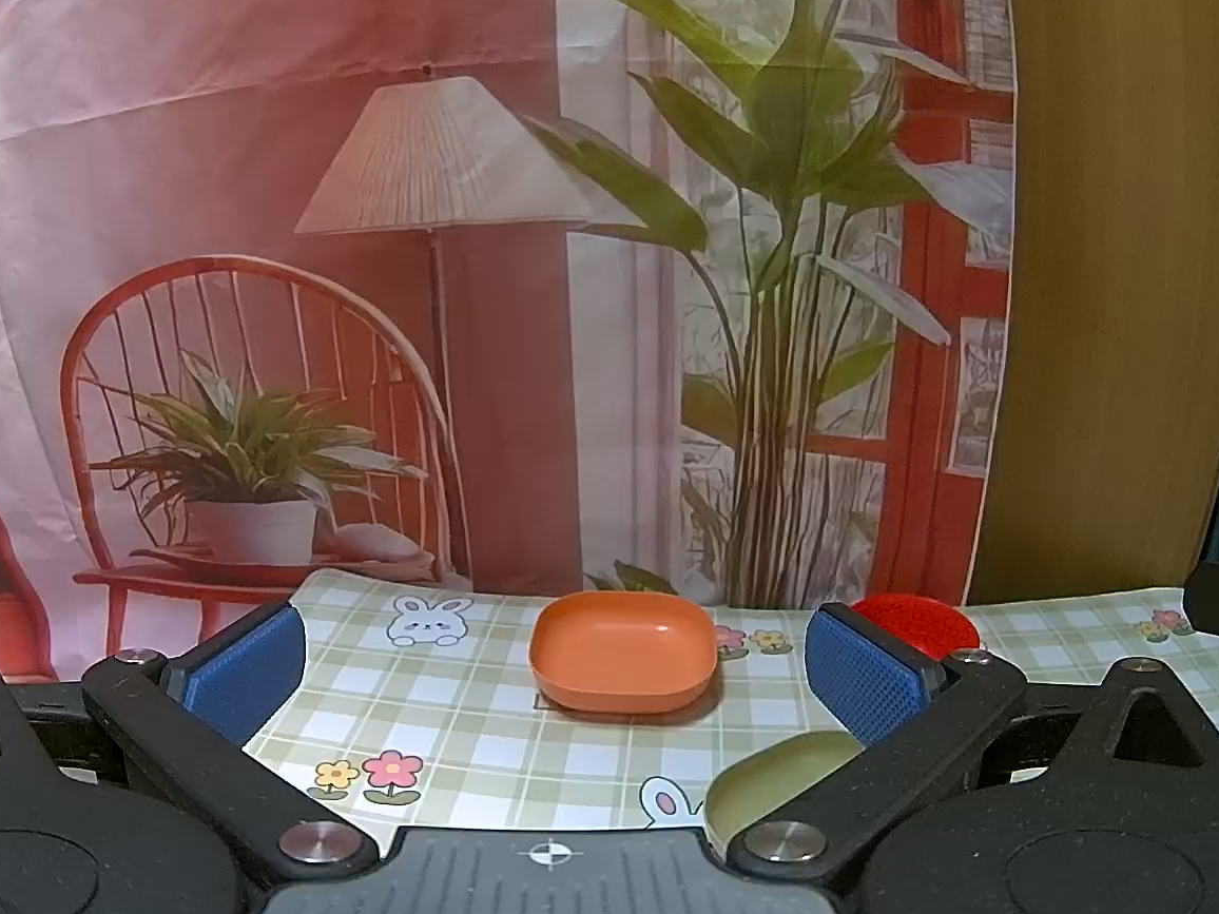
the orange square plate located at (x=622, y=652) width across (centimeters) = 15.4
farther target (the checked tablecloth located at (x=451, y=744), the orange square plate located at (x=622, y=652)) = orange square plate
